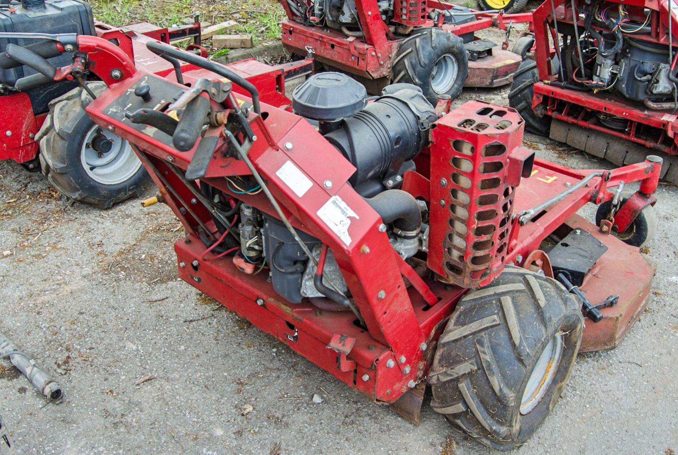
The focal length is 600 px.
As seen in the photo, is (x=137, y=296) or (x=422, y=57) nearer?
(x=137, y=296)

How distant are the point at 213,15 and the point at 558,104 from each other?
5.13 meters

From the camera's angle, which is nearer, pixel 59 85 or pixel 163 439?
pixel 163 439

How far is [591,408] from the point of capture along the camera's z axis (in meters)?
3.20

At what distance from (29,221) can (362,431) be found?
3308 millimetres

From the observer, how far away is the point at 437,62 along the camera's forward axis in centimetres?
672

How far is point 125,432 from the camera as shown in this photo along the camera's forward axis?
3047 mm

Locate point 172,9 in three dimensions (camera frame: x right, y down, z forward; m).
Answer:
(-2.34, -3.06, 8.49)

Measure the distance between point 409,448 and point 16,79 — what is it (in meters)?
3.74

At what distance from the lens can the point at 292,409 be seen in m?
3.17

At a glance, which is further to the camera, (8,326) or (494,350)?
(8,326)

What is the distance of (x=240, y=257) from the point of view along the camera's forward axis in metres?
3.15

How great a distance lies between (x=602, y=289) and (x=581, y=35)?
2956 mm

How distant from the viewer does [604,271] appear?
3.74 metres

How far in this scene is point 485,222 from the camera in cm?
251

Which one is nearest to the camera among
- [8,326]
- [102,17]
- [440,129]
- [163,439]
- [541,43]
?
[440,129]

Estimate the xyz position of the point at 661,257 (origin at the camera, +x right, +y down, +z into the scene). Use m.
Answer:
(2.36, 0.22, 4.42)

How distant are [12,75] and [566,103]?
187 inches

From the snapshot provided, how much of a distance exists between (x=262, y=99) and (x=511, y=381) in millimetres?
3542

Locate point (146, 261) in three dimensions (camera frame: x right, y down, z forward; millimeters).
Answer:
(-1381, 246, 4329)

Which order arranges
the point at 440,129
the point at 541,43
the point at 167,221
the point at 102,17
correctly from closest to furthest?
the point at 440,129 → the point at 167,221 → the point at 541,43 → the point at 102,17

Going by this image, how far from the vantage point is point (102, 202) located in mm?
4877

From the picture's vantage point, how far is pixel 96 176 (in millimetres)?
4878
